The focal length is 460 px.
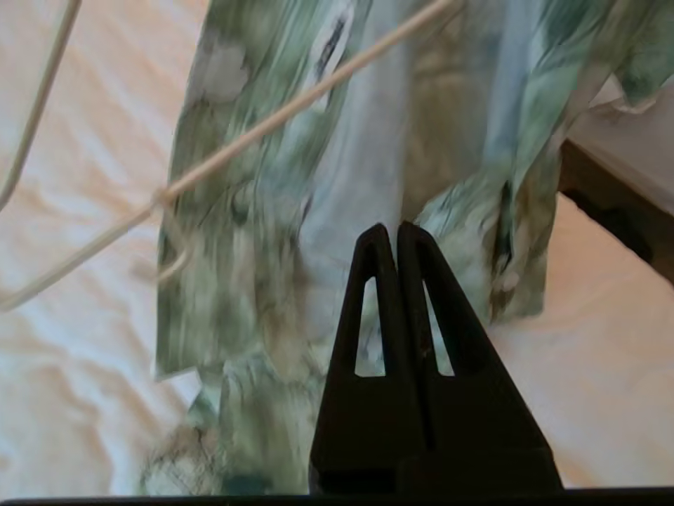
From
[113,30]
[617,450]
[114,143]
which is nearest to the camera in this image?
[617,450]

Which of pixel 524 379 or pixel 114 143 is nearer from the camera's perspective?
pixel 524 379

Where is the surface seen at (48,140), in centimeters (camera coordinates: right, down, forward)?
(-32.4, -12.7, 51.2)

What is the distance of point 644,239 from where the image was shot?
3.757ft

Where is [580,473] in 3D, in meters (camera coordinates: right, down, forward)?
(0.192, 0.174, 0.343)

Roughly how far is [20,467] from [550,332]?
0.438m

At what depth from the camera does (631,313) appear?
1.310ft

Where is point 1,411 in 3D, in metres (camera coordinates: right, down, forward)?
(-0.258, 0.122, 0.350)

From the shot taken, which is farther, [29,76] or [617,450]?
[29,76]

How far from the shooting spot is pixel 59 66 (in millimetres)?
582

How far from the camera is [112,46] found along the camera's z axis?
60.9 centimetres

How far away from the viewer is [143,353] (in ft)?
1.243

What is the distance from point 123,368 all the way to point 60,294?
0.100 meters

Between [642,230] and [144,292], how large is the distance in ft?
4.039

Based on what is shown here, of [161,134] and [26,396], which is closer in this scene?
[26,396]

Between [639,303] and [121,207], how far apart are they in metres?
0.509

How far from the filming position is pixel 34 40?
2.001 ft

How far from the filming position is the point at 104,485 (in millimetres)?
323

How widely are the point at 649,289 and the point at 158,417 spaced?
442 millimetres

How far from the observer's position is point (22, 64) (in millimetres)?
581

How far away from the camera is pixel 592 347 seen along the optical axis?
1.300 ft

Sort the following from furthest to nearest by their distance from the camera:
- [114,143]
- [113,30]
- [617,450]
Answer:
[113,30] > [114,143] > [617,450]

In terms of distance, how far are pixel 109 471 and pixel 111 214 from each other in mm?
244
